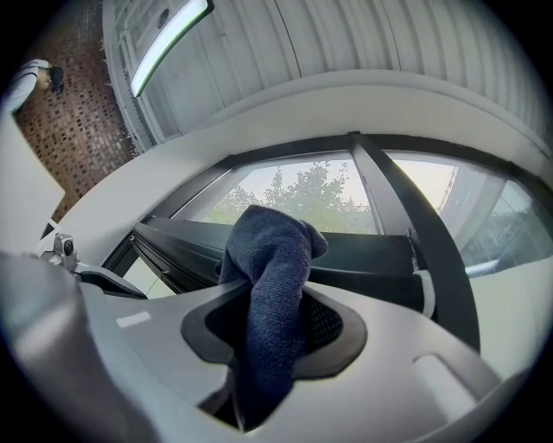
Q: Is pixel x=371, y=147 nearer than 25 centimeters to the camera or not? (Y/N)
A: N
